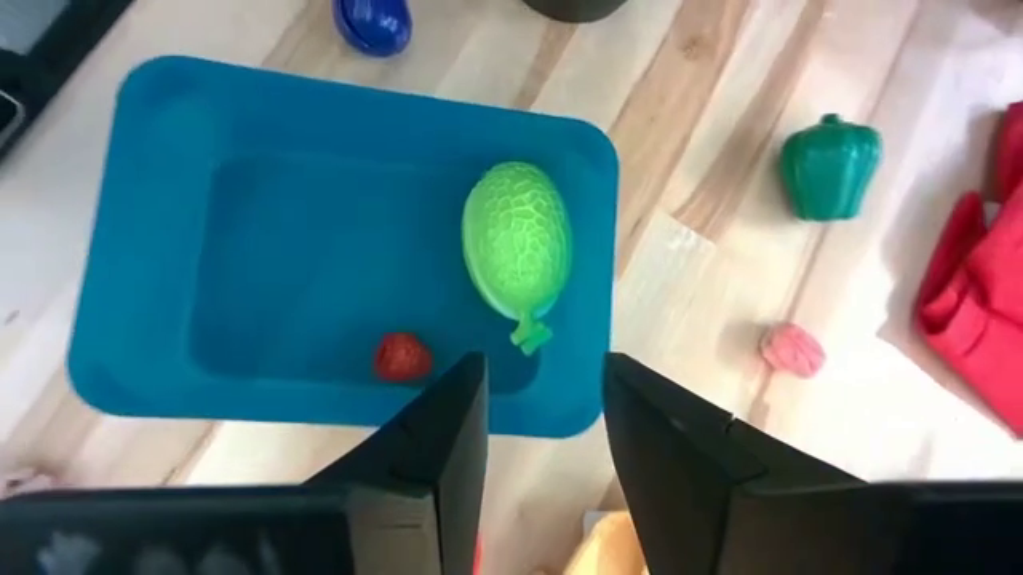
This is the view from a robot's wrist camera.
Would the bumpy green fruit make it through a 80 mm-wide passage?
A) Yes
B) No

A) Yes

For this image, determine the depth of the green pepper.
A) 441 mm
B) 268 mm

B) 268 mm

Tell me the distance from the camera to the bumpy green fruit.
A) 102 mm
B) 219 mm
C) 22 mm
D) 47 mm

B) 219 mm

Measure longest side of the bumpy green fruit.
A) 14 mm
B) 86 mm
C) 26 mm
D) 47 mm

B) 86 mm

